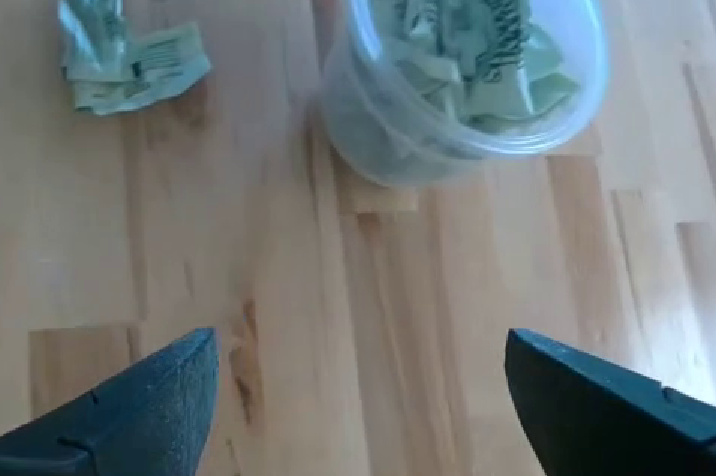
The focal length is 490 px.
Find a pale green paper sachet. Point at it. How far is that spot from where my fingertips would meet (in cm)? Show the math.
Where the fingertips would meet: pixel (369, 347), depth ≈ 10.9 cm
Pale green paper sachet: pixel (126, 74), depth ≈ 21.1 cm
Forward = object depth − fingertip depth = 21.1 − 10.9 = 10.2 cm
Right of the fingertips ≈ -9.6 cm
Down from the fingertips ≈ -10.2 cm
Distance = √(forward² + right² + down²) = √(10.2² + (-9.6)² + (-10.2)²) = 17.3 cm
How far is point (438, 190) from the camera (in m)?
0.254
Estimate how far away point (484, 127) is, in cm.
17.6
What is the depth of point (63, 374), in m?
0.187
